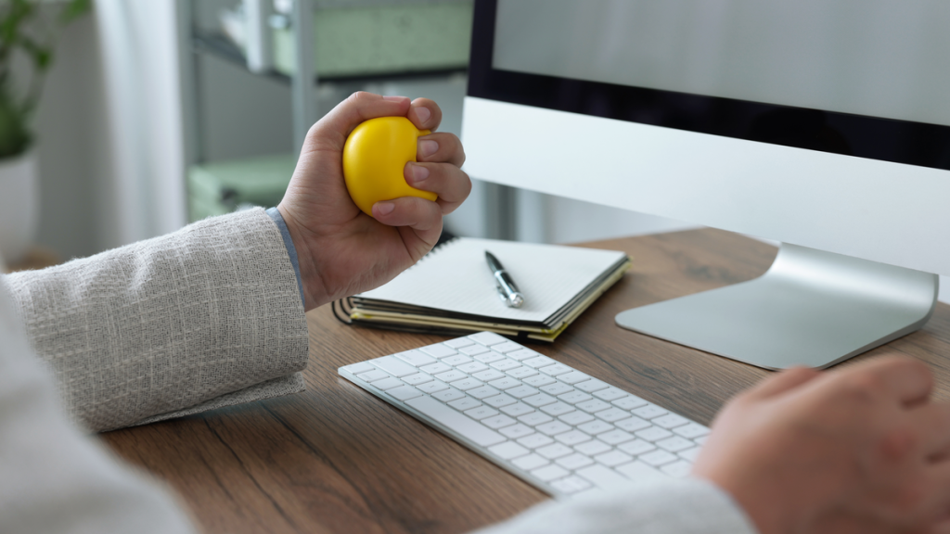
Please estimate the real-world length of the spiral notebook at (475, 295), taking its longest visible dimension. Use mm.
Roughly 215 millimeters.
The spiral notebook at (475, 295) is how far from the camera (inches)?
Maybe 34.5 inches.
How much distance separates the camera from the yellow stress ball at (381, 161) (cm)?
About 77.0 centimeters.
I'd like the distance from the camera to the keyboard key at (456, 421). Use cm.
Looks like 68.8 centimeters.
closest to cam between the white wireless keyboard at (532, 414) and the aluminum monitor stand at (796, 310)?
The closer one is the white wireless keyboard.
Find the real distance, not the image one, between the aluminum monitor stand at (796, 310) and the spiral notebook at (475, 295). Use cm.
Approximately 23.1 centimeters.
